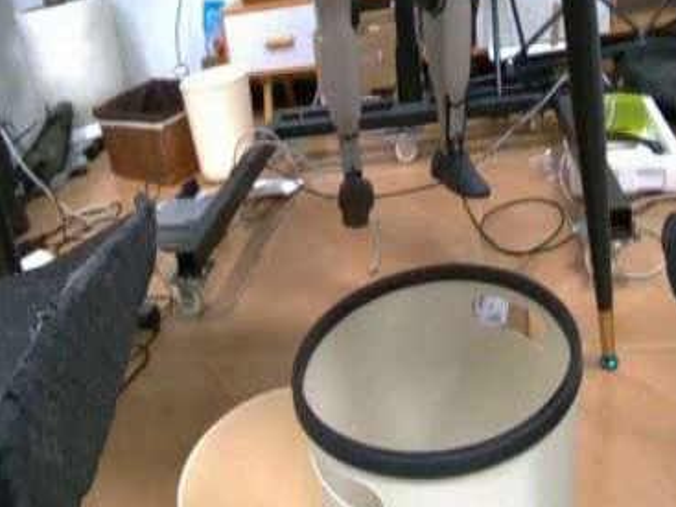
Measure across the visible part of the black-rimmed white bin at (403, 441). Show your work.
Actual size ≈ 18.1 cm
Edges: (310, 441), (573, 441)
Size in the image = 573 − 310 = 263 px
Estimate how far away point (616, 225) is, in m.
1.264
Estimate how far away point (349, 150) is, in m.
1.245
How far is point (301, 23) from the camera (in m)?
2.275
